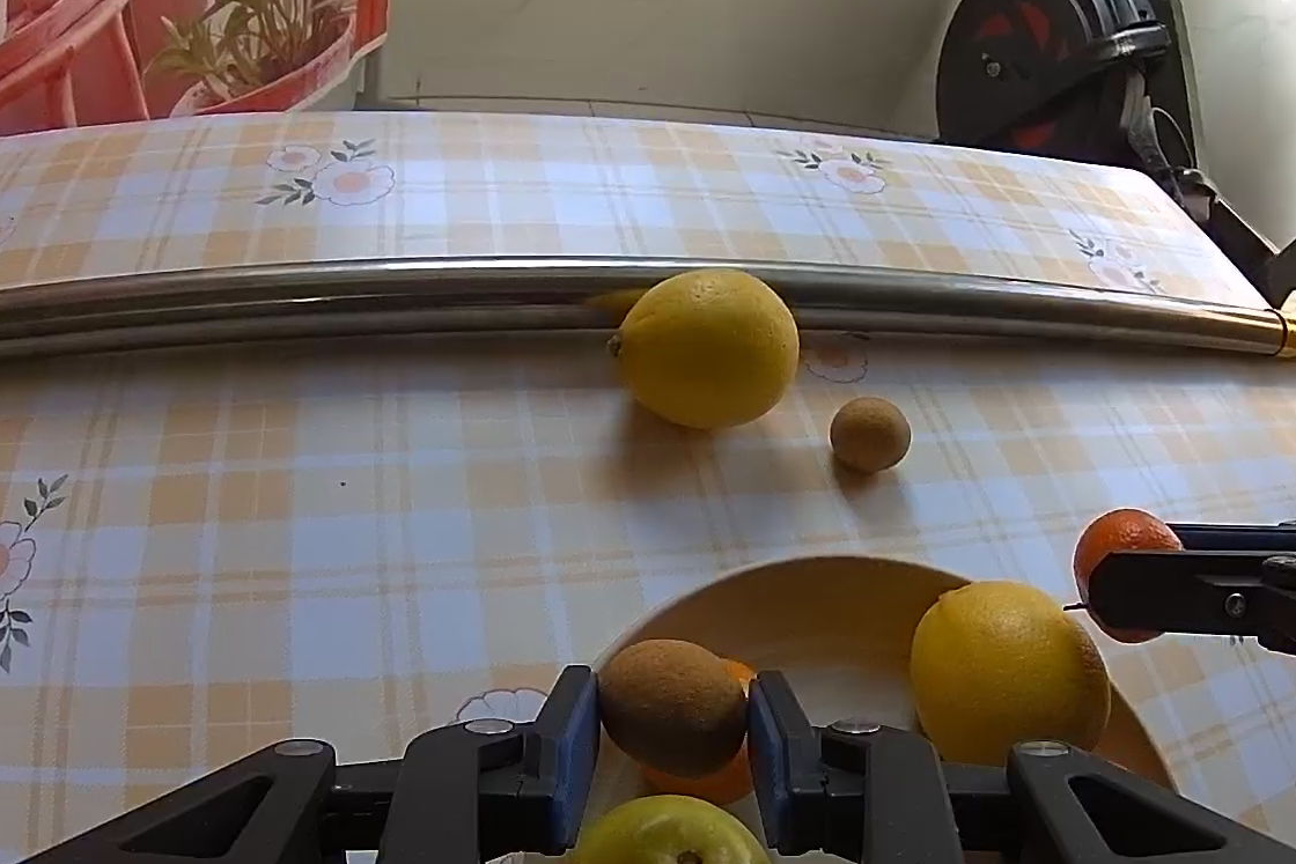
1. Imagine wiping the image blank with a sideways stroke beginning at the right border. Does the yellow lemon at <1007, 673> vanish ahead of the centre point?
Yes
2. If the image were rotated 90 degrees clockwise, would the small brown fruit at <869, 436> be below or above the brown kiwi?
Below
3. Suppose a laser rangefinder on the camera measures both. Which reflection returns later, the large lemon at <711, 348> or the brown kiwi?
The large lemon
